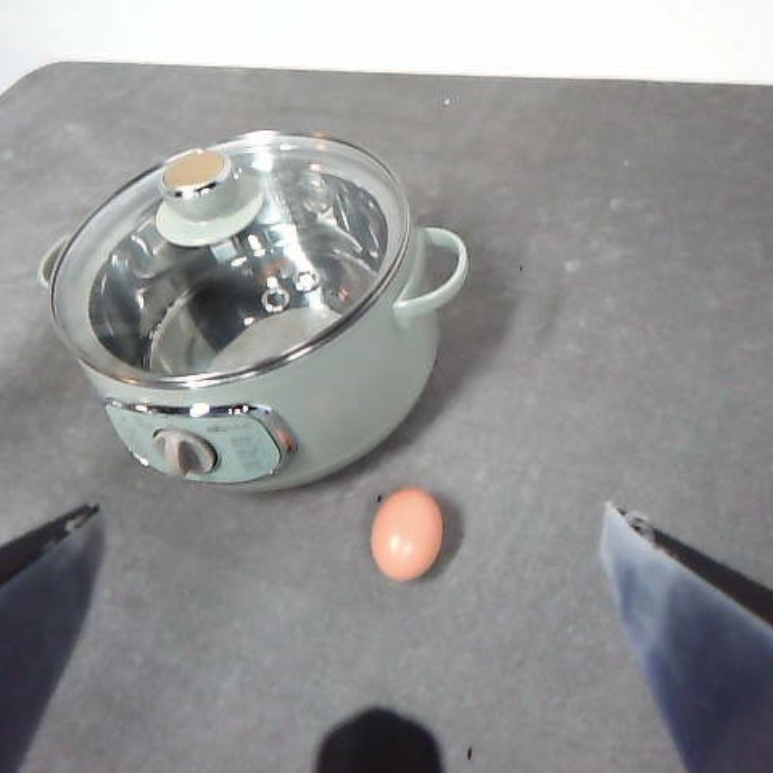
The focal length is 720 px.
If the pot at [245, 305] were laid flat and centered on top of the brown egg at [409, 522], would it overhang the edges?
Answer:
yes
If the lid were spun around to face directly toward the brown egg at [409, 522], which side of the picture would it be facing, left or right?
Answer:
right
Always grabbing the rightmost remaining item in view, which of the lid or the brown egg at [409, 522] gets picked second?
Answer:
the lid
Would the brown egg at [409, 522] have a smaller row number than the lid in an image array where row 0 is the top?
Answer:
no
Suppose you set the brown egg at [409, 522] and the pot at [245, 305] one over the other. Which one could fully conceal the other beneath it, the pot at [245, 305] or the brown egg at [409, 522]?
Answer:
the pot
